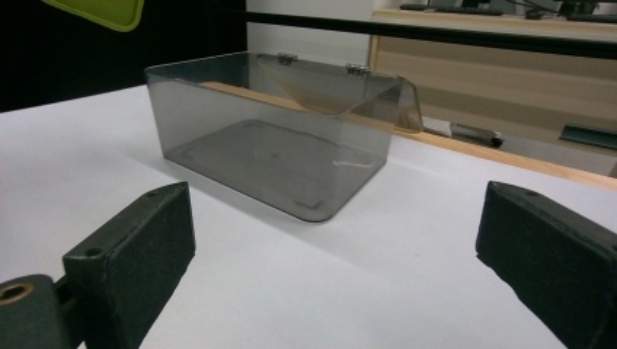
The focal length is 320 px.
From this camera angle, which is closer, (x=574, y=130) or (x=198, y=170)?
(x=198, y=170)

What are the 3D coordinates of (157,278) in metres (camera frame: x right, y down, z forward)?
(-0.035, 0.024, 0.074)

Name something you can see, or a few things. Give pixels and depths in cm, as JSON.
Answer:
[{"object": "box", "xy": [277, 156], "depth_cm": 25.8}]

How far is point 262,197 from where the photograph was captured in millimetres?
290

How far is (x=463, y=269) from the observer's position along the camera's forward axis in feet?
0.767

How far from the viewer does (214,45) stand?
131.9cm

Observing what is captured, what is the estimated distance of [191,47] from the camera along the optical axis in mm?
1329

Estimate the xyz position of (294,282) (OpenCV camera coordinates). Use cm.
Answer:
(-0.9, 7.4, 21.7)

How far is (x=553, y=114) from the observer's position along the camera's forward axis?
1181 mm

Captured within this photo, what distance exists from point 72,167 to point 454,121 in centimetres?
142.5

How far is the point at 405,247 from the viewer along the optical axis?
0.252m

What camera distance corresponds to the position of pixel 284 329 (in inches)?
7.35

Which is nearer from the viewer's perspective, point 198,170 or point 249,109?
point 249,109

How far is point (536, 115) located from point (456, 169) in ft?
3.703

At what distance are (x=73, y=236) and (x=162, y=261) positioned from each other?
0.229 m

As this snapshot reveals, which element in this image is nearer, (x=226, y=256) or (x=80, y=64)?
(x=226, y=256)

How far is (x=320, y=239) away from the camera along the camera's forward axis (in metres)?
0.257

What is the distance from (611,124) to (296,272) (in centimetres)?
140.7
